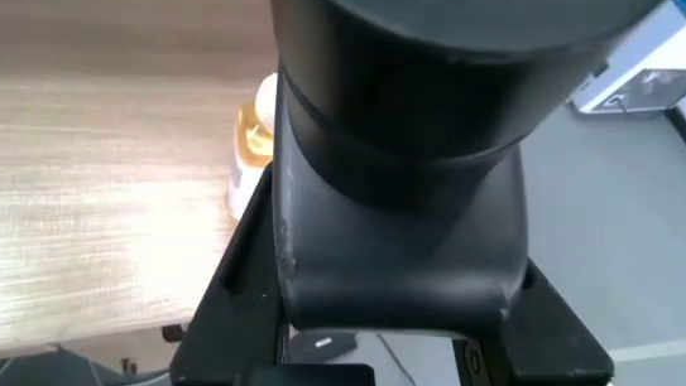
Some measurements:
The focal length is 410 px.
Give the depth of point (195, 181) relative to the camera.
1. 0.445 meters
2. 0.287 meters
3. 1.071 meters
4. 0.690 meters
1.

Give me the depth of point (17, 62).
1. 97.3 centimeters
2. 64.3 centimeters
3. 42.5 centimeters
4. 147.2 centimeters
3.

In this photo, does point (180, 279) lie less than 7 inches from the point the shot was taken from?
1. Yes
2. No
2.

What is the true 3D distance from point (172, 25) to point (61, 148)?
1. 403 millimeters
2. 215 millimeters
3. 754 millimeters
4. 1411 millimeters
2.

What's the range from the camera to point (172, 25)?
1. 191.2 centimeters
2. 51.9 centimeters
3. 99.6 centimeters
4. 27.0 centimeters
2.

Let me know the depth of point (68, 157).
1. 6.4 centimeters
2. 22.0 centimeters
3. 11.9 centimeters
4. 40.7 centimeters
4.

